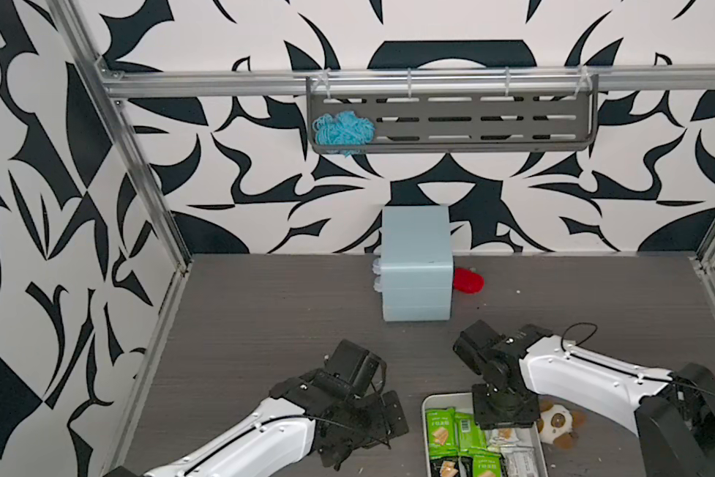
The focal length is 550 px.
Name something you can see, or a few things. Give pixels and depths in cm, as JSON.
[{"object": "clear wrapped snack packet", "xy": [521, 464], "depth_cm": 89.0}, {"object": "white storage box", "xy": [432, 401], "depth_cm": 95.1}, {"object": "blue crumpled cloth", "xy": [345, 127], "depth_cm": 92.1}, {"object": "red small object", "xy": [470, 283], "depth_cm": 117.0}]
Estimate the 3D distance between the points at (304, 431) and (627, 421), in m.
0.333
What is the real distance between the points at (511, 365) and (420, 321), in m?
0.454
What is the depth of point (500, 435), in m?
0.917
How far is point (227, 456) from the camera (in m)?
0.509
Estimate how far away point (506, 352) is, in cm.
69.5
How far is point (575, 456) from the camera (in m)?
0.929
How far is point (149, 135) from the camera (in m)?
1.039
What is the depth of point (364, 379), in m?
0.711
